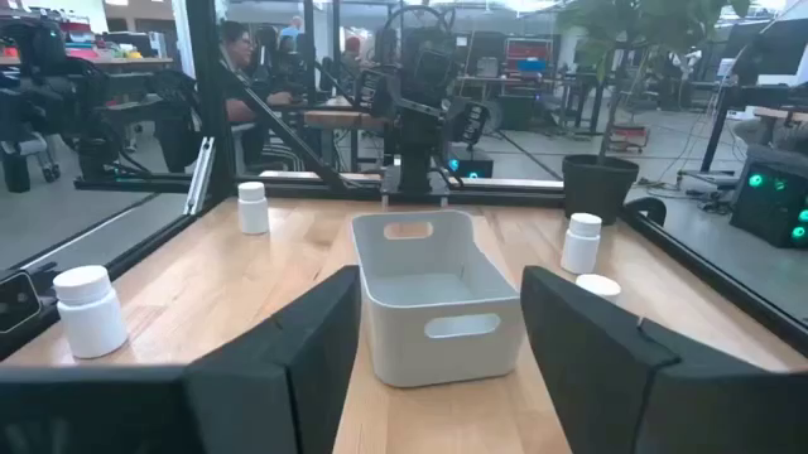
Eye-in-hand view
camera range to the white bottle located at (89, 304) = 338 millimeters
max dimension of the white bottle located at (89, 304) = 79 millimeters
